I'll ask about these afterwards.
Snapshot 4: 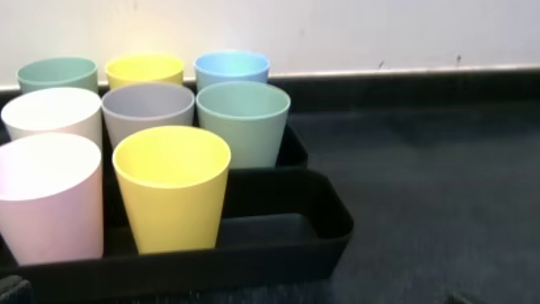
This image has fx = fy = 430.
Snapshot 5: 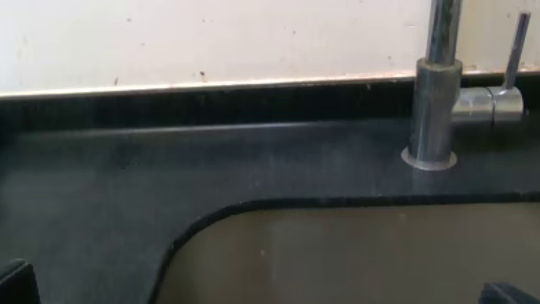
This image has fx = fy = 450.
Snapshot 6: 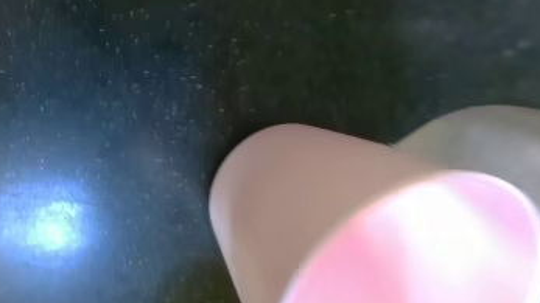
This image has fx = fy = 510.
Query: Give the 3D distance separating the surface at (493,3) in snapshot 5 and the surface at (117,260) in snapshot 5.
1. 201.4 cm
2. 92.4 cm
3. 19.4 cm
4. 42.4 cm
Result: 4. 42.4 cm
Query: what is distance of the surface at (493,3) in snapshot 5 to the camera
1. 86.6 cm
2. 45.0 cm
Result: 2. 45.0 cm
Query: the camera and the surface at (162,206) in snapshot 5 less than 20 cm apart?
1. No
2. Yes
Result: 1. No
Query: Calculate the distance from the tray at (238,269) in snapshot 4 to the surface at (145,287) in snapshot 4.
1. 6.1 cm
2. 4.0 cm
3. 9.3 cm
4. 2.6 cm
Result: 1. 6.1 cm
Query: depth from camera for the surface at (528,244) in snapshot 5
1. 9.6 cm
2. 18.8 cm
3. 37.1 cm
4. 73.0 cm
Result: 3. 37.1 cm
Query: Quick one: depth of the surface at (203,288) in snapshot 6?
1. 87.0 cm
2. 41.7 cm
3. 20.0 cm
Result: 3. 20.0 cm
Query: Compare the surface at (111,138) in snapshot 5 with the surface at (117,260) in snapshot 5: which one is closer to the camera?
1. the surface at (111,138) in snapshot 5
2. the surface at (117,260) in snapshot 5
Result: 2. the surface at (117,260) in snapshot 5
